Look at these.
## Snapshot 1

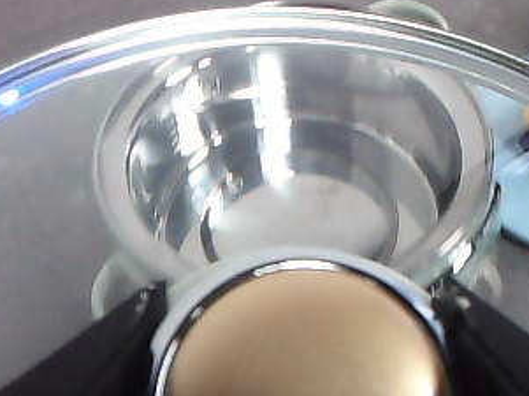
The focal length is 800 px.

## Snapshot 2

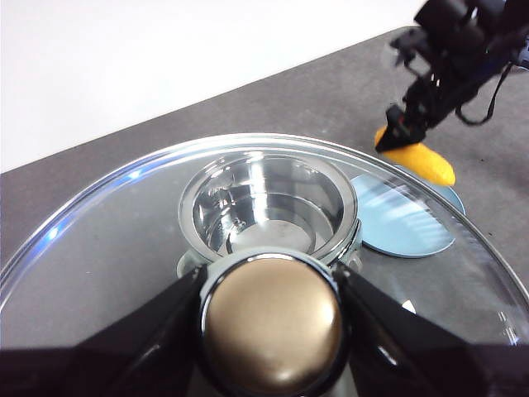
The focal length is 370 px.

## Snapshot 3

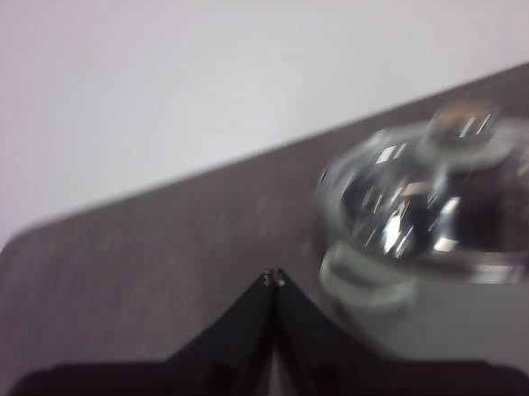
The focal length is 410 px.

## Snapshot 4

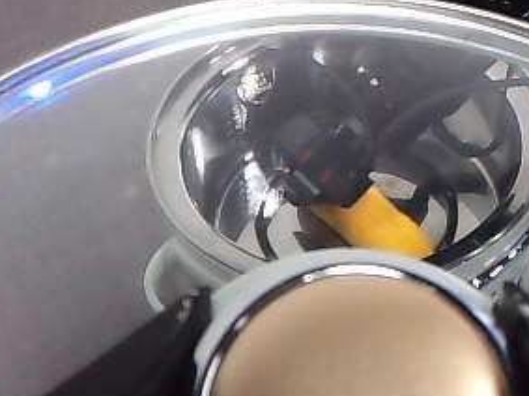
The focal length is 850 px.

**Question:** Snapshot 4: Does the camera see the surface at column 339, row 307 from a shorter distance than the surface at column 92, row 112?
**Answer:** yes

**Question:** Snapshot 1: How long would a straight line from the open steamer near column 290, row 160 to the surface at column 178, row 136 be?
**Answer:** 2.8 cm

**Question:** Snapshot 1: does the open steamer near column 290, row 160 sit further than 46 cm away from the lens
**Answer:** no

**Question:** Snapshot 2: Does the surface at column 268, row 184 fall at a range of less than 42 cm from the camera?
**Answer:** yes

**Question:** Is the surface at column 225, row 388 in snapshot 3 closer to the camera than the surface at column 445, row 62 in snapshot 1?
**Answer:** yes

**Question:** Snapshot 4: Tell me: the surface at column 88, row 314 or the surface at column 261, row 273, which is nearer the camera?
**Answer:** the surface at column 261, row 273

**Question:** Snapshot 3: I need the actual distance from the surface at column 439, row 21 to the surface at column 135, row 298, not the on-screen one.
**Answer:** 75.1 cm

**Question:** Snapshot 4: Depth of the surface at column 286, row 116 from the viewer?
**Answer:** 20.4 cm

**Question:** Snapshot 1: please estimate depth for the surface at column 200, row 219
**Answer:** 19.3 cm

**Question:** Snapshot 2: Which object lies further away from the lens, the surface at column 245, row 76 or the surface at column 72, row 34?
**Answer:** the surface at column 245, row 76

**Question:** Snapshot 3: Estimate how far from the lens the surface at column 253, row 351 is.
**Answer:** 9.0 cm

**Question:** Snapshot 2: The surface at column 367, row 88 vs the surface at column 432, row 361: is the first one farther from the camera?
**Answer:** yes

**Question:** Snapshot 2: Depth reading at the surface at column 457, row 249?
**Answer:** 18.7 cm

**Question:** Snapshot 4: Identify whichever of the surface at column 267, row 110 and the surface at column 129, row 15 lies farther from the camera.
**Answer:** the surface at column 129, row 15

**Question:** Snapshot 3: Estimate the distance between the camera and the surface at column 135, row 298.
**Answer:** 53.1 cm

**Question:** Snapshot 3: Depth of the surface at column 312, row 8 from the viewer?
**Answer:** 73.4 cm

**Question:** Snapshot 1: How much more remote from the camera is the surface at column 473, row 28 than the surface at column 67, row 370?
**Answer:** 61.2 cm

